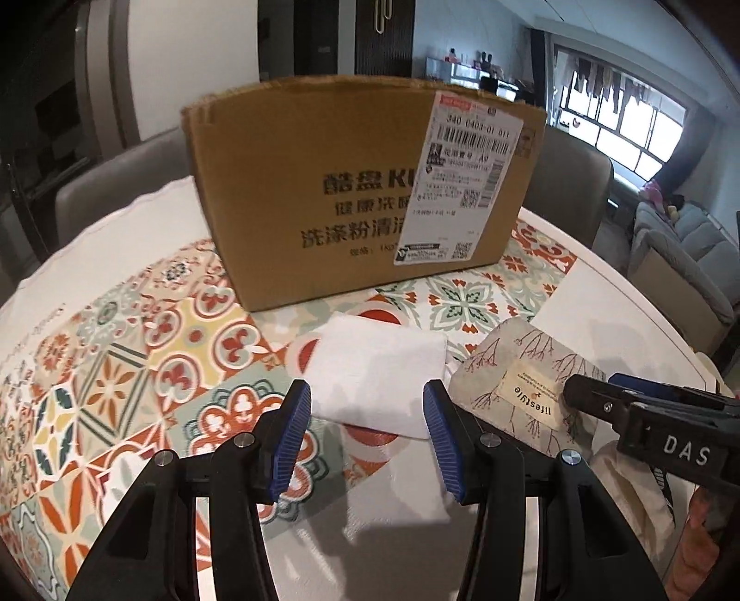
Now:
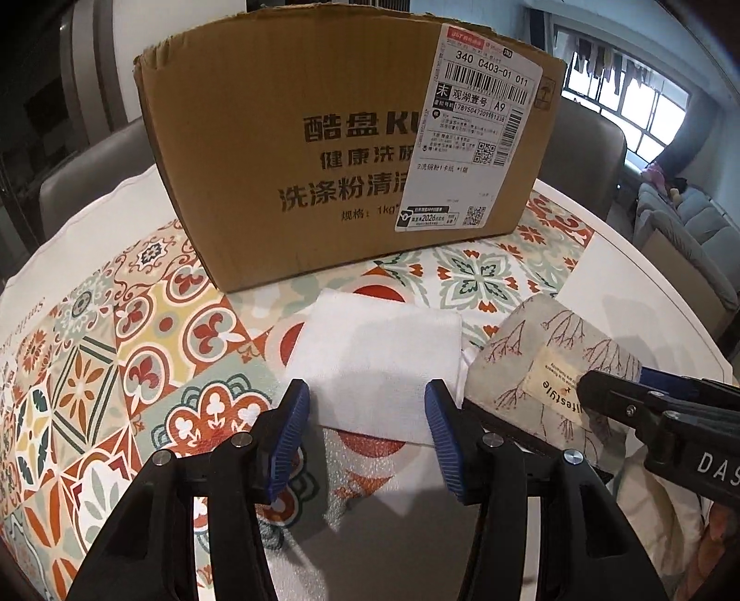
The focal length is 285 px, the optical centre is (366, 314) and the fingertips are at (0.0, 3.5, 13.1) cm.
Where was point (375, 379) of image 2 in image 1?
[375, 385]
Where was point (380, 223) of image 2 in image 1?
[381, 258]
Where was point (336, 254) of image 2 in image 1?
[345, 283]
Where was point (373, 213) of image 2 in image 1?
[376, 250]
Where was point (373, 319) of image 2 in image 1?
[374, 337]
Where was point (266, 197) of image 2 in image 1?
[290, 237]
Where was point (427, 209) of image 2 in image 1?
[421, 246]
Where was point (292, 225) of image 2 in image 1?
[310, 259]
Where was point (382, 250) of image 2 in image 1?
[383, 280]
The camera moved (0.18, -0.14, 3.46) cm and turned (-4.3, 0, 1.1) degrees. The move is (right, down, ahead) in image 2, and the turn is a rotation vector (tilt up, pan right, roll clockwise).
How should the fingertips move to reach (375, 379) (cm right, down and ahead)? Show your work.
Same point in image 1: (375, 385)
Lens distortion: small
Without the rotation = (375, 385) rotated by (4.3, 0, -1.1) degrees = (376, 362)
Disparity in y = 362 - 379 = -17 px
Pixels from centre = 362 - 314 = 48 px
Depth = (focal length · move down - pixels from centre · move ahead) / disparity = (285 · (-0.14) - 48 · 3.46) / (-17) = (-39.9 - 166.08) / (-17) = -205.98 / (-17) = 12.1 cm
Right of the camera = (x - centre x) · depth / focal length = (375 - 366) · 12.1 / 285 = 0.4 cm
Down from the camera = (y - centre y) · depth / focal length = (379 - 314) · 12.1 / 285 = 2.8 cm
From the fingertips = (right, down, depth) - fingertips = (0.4, 2.8, 12.1) - (0.0, 3.5, 13.1) = (0.4, -0.7, -1.0) cm
If I closed now, would that point be between the fingertips? yes
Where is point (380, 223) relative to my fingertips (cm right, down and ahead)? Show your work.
Same point in image 1: (381, 258)
Lens distortion: too large to triangulate
Estimated depth ≈ 15.7 cm
Right of the camera ≈ 0.8 cm
Down from the camera ≈ -5.3 cm
From the fingertips = (right, down, depth) - fingertips = (0.8, -5.3, 15.7) - (0.0, 3.5, 13.1) = (0.8, -8.8, 2.6) cm
If I closed now, would that point be between the fingertips? no
